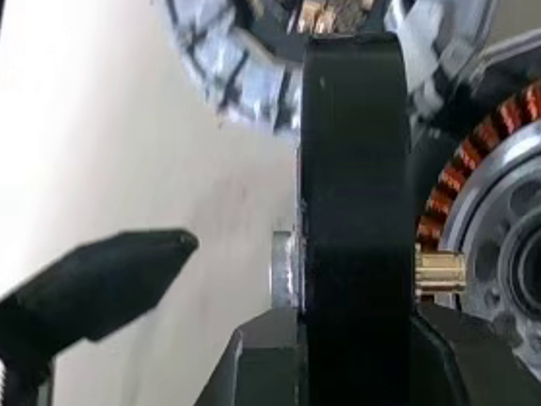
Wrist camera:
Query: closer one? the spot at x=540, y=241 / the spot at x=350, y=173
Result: spot at x=350, y=173
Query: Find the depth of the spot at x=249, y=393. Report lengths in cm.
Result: 7.4
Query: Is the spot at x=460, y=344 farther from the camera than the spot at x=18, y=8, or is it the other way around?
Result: spot at x=18, y=8
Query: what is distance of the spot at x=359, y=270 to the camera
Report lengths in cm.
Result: 8.9
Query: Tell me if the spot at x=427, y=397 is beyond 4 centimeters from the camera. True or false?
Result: True
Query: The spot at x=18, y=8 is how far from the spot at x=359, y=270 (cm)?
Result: 59.4
